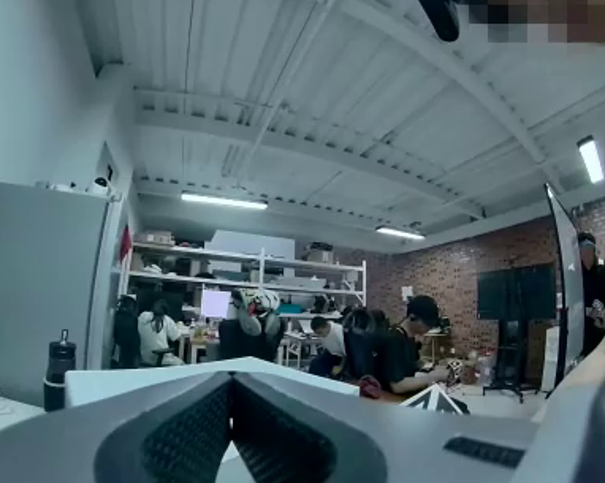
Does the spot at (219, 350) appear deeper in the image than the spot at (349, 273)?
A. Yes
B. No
B. No
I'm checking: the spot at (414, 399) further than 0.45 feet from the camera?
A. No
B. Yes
B. Yes
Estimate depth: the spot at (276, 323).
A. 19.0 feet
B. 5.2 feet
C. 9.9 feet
B. 5.2 feet
